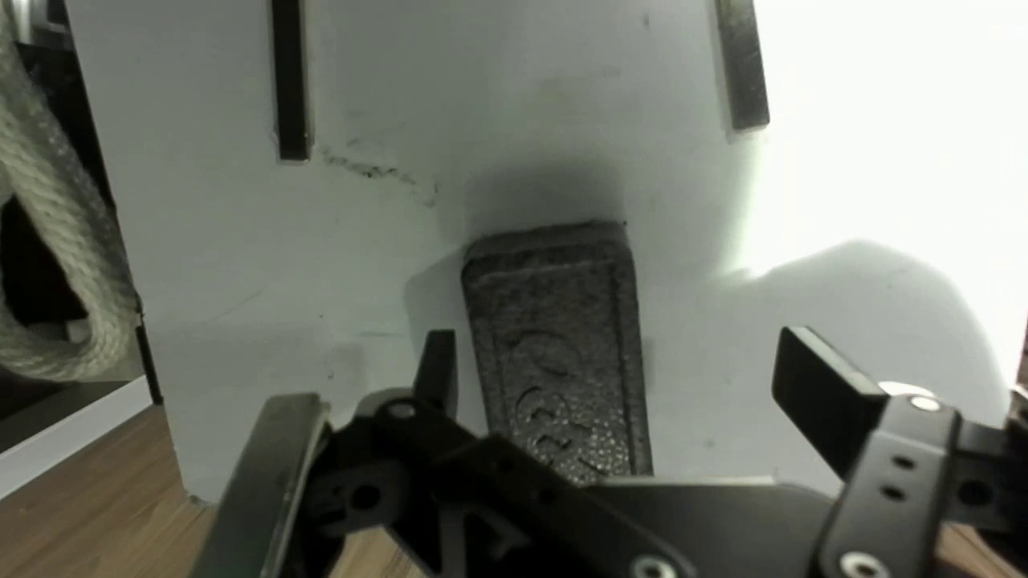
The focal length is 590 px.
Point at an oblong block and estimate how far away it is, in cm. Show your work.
Pixel: (556, 328)
Edges: (478, 368), (640, 343)
Size in the image = sqrt((640 - 478)^2 + (368 - 343)^2) = 164 px
True size ≈ 5.1 cm
Depth = focal length * true size / size in the image = 590 * 5.1 / 164 = 18.3 cm
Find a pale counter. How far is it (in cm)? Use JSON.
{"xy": [242, 242], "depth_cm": 20.6}
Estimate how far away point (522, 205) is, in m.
0.19
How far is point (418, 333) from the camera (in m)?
0.21
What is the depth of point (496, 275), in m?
0.18
